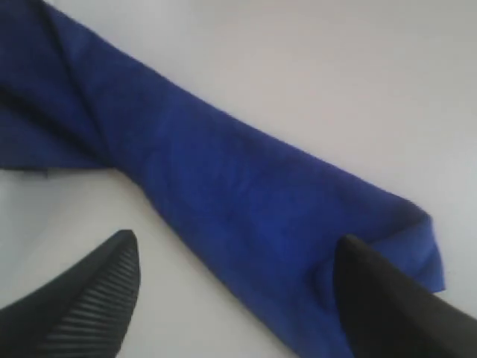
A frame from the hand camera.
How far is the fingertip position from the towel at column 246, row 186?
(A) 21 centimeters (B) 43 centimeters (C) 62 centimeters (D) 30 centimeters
(A) 21 centimeters
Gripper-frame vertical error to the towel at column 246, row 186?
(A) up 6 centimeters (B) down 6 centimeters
(B) down 6 centimeters
